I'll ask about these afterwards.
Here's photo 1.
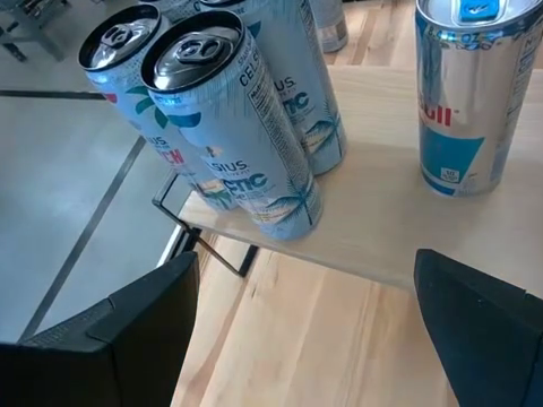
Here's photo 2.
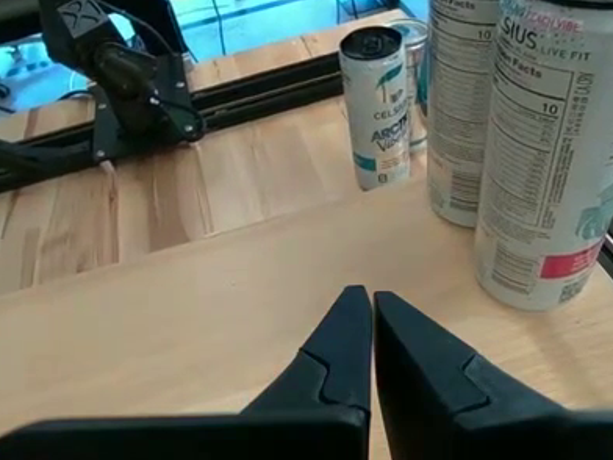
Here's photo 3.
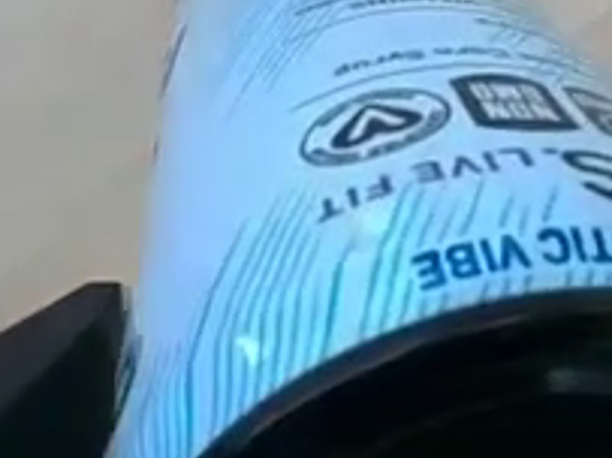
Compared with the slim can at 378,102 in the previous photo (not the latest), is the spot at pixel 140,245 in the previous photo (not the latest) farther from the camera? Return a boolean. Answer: True
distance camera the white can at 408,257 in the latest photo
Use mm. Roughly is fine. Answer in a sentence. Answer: The white can at 408,257 in the latest photo lies at roughly 65 millimetres from the camera.
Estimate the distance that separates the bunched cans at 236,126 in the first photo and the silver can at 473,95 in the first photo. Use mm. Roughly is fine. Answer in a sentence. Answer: The bunched cans at 236,126 in the first photo and the silver can at 473,95 in the first photo sit about 116 millimetres from each other.
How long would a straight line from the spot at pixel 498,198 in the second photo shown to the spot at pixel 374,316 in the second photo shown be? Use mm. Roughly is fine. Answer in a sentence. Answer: The direct distance between the spot at pixel 498,198 in the second photo shown and the spot at pixel 374,316 in the second photo shown works out to 136 millimetres.
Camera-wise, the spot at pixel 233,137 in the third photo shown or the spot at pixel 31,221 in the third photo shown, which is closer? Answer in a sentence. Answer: The nearer to the camera, of the spot at pixel 233,137 in the third photo shown and the spot at pixel 31,221 in the third photo shown, is the spot at pixel 233,137 in the third photo shown.
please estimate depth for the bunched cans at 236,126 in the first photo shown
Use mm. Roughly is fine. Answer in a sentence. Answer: The z-distance from the camera to the bunched cans at 236,126 in the first photo shown is 176 millimetres.
